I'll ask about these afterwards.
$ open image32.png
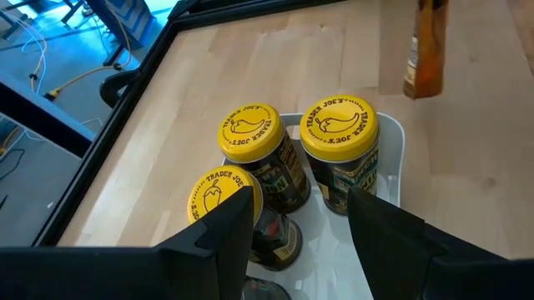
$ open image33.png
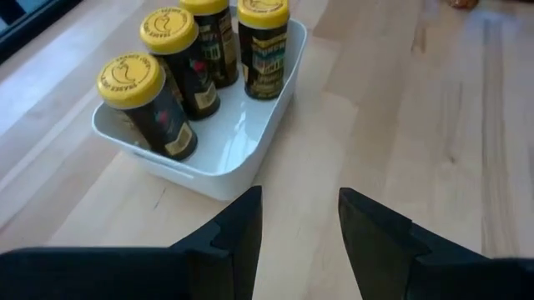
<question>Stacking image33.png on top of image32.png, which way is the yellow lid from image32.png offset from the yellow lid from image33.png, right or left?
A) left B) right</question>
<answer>B) right</answer>
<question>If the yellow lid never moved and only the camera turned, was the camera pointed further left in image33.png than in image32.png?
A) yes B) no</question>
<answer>B) no</answer>
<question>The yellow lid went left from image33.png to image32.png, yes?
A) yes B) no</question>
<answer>B) no</answer>
